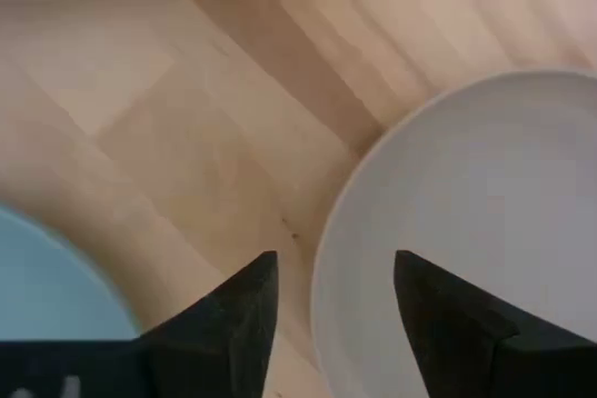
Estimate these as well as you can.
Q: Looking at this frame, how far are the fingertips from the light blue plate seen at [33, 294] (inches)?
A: ~5.0 inches.
